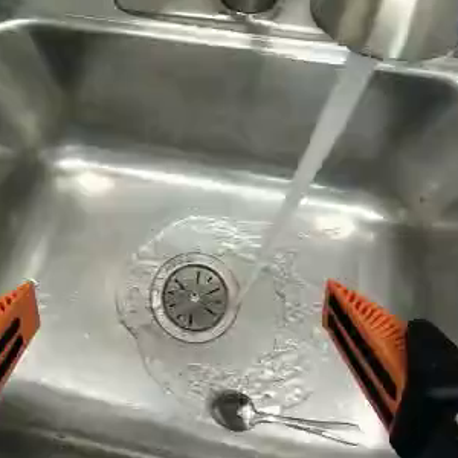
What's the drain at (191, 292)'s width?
10.3 cm

